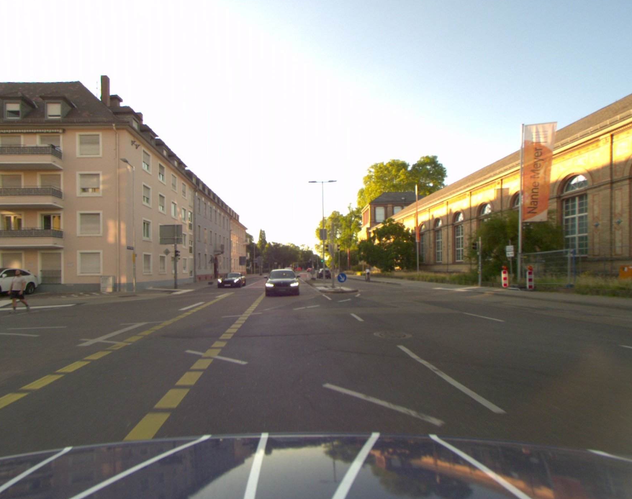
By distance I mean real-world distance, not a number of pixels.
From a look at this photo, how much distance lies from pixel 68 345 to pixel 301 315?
7.15 meters

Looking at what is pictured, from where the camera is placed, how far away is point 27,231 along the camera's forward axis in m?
18.3

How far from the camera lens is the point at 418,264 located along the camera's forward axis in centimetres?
4660

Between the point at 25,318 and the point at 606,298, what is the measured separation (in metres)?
24.7

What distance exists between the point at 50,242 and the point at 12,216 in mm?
4175

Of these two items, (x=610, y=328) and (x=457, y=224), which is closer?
(x=610, y=328)

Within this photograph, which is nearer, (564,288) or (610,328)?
(610,328)

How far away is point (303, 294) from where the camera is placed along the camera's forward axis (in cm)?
2034

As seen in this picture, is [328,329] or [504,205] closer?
[328,329]

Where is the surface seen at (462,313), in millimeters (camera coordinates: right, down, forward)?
(5127, 2367, 12782)

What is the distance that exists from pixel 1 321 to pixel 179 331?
746 centimetres

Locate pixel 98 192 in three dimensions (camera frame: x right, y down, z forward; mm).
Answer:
(-15020, -3928, 20612)

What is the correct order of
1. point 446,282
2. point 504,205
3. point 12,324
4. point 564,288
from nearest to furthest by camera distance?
1. point 12,324
2. point 564,288
3. point 446,282
4. point 504,205

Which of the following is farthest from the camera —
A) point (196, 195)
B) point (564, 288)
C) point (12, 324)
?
point (196, 195)

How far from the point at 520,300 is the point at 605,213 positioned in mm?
10473

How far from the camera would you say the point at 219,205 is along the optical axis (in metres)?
48.4

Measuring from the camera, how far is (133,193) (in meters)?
21.5

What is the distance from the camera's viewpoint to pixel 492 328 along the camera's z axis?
31.7ft

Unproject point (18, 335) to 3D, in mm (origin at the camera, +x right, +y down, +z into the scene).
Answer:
(-7904, 2270, 7416)

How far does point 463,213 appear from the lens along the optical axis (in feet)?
131

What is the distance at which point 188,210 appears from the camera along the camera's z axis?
34.7 meters

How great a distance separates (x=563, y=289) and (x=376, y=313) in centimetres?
1298

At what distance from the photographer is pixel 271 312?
12.2m
